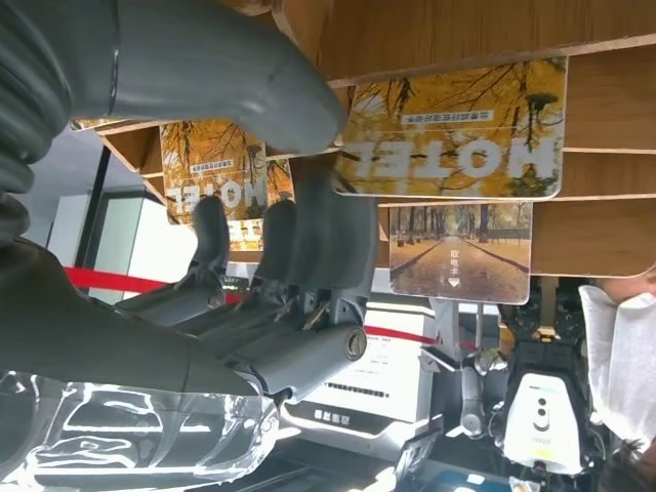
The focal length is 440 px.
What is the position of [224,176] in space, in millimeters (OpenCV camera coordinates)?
(-39, -26, 167)

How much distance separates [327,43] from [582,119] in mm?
75

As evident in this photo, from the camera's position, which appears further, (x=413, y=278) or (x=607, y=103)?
(x=413, y=278)

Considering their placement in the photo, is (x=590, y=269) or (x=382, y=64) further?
(x=590, y=269)

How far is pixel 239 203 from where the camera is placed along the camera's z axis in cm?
16.5

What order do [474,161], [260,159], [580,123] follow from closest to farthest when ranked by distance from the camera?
[474,161] < [580,123] < [260,159]

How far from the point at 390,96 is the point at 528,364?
198.3 centimetres

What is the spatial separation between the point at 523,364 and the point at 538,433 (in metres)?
0.271

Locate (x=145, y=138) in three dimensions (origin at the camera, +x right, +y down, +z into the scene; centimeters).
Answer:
(-7.9, -4.6, 19.0)

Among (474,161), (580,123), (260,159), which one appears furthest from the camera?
(260,159)

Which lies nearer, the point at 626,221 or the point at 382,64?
the point at 382,64

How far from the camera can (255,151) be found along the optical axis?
0.523 ft

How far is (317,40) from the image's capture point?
127mm

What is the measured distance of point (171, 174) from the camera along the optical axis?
18.0 centimetres

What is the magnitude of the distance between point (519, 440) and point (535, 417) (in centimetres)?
11.5

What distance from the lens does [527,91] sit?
10.0 centimetres

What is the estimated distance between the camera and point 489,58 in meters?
0.107

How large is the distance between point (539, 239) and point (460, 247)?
28 millimetres

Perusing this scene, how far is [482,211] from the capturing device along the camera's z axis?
16.1 centimetres

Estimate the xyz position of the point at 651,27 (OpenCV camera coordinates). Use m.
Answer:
(0.068, -0.046, 0.093)

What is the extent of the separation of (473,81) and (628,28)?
3.3cm

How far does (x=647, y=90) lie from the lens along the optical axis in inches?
4.65

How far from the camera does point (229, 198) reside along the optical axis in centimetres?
16.7
